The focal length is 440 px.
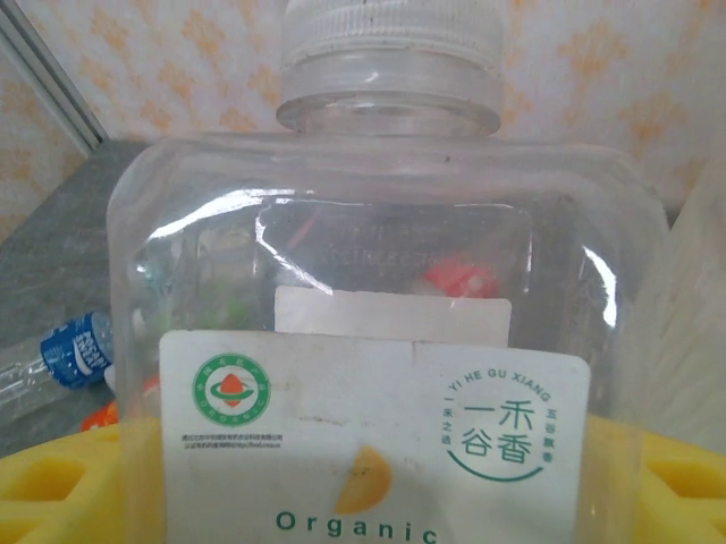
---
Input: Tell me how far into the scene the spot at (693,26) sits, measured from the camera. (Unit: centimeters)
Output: About 36.7 cm
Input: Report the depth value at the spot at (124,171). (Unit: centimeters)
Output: About 64.6 cm
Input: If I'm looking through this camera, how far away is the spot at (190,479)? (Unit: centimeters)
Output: About 5.9 cm
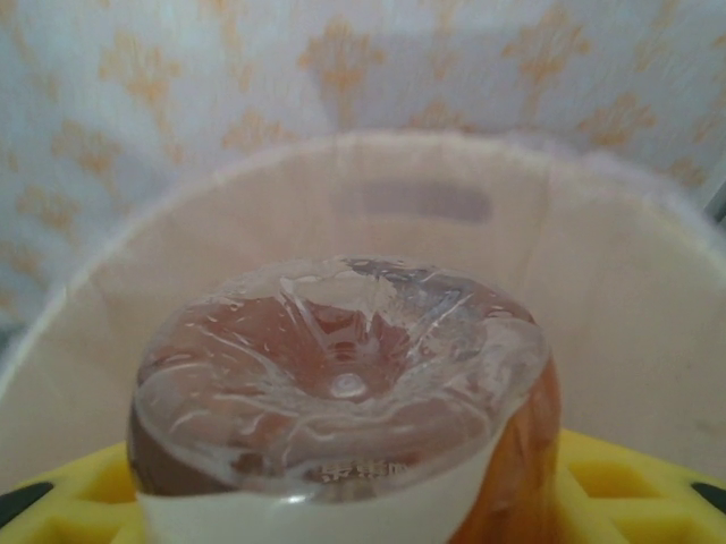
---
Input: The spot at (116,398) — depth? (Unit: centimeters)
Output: About 18.4 cm
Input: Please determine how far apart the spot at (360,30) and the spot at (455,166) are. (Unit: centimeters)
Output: About 13.9 cm
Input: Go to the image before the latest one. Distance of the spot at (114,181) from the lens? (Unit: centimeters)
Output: About 63.5 cm
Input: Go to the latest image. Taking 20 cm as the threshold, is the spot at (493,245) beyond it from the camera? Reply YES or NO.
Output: YES
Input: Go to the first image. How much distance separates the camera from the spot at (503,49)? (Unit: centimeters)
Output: About 42.9 cm
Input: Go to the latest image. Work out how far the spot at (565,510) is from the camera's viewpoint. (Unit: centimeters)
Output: About 5.8 cm
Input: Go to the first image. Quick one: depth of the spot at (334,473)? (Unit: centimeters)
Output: About 6.0 cm
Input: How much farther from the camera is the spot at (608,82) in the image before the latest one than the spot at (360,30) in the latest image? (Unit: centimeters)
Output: 12.9 cm
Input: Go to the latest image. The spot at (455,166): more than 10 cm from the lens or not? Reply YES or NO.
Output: YES
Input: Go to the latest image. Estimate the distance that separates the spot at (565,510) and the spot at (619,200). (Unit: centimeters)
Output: About 15.9 cm
